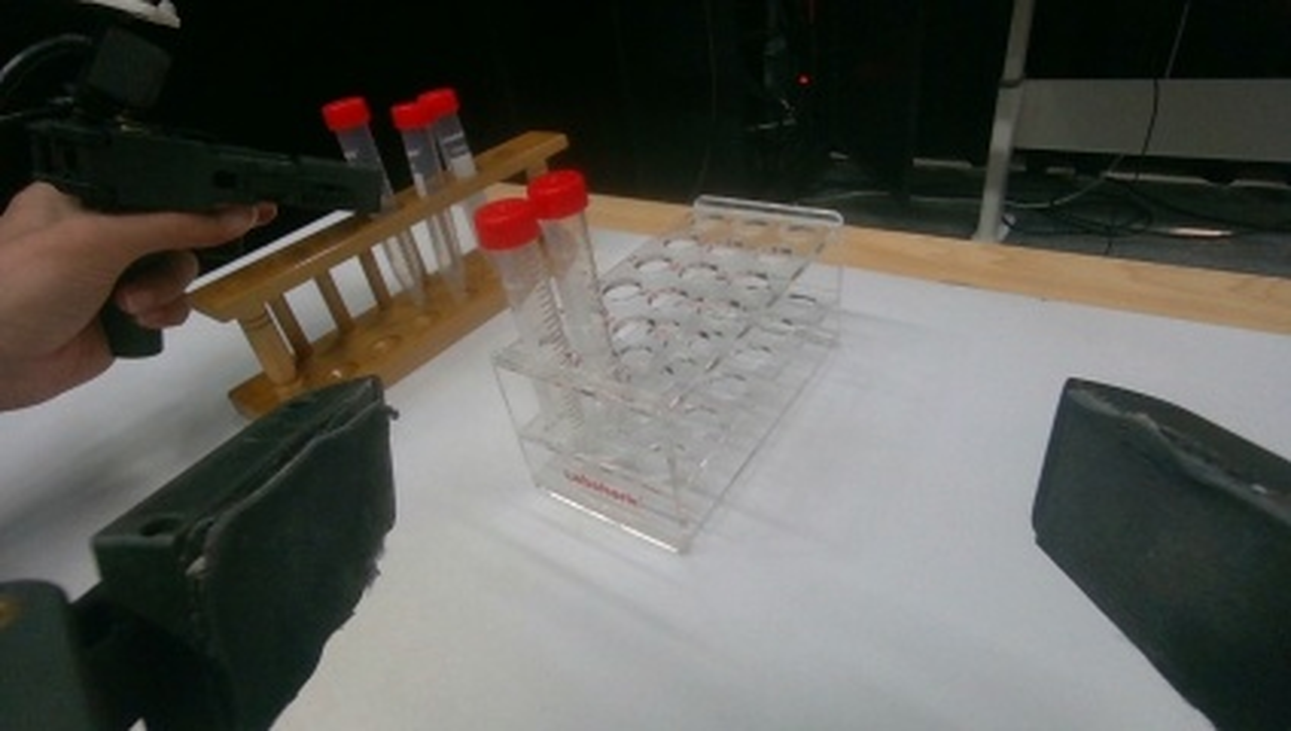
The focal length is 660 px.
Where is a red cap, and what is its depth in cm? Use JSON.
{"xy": [503, 217], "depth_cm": 21.6}
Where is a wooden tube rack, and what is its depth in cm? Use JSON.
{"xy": [388, 339], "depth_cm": 39.2}
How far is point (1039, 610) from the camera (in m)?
0.21
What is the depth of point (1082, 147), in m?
1.44
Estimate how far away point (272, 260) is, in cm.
33.1
